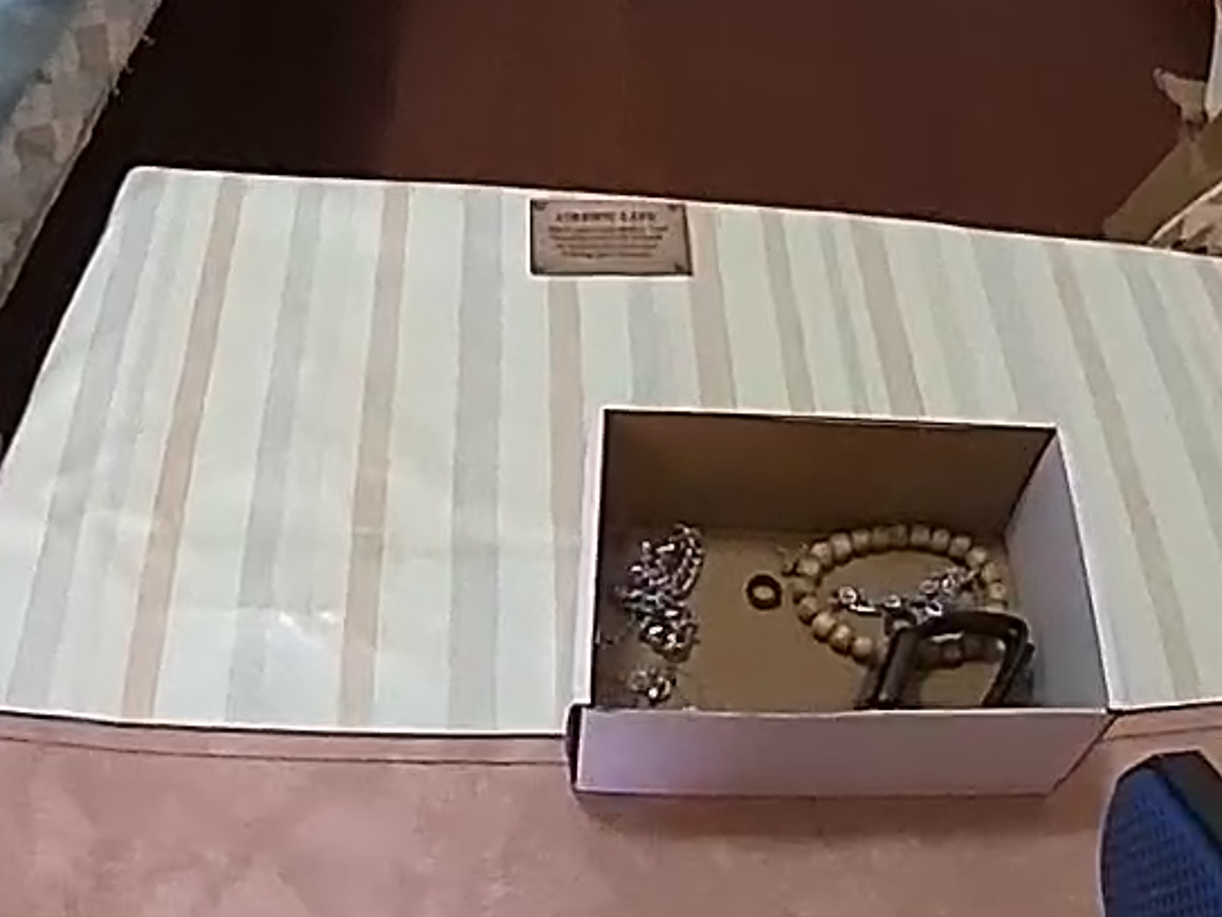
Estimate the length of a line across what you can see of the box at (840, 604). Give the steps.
Real span ≈ 13.9 cm
Edge pixels: (838, 799), (842, 419)
Span in pixels = sqrt((842 - 838)^2 + (799 - 419)^2) = 380 px
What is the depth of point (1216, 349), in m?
0.608
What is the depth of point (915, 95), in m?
1.442
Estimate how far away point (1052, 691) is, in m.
0.473
